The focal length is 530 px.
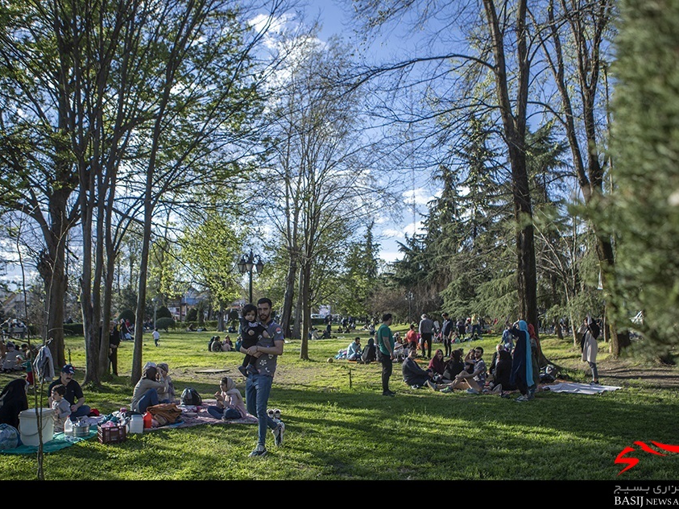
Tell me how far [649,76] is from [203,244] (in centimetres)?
1384

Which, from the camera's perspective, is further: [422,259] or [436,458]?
[422,259]

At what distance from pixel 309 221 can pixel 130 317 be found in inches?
1189

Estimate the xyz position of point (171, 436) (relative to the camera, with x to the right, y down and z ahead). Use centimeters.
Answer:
(-239, 259, 749)

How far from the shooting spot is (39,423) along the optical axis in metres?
5.20

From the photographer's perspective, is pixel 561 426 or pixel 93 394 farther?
pixel 93 394

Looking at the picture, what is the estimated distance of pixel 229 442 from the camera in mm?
7069

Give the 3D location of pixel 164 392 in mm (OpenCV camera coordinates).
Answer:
(-3100, 2450, 9294)

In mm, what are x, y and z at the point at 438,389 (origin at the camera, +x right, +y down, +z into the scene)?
(2306, 3143, 12262)

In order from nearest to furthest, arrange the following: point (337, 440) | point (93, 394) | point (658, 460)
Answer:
1. point (658, 460)
2. point (337, 440)
3. point (93, 394)

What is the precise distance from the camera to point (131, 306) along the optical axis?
51702mm

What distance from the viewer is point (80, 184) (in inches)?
454

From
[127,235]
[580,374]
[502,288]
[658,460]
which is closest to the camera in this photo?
[658,460]

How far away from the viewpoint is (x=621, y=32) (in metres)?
2.43

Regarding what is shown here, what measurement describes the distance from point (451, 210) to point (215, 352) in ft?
45.8

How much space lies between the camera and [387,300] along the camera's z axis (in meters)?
50.1

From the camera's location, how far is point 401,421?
8298 millimetres

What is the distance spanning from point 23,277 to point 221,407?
175 inches

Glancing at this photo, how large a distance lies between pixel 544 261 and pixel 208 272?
1600 cm

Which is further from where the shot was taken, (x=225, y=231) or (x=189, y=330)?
(x=189, y=330)

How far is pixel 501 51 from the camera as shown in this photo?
12.3m

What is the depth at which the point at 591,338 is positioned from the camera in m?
12.7

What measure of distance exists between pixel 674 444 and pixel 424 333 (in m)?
14.1
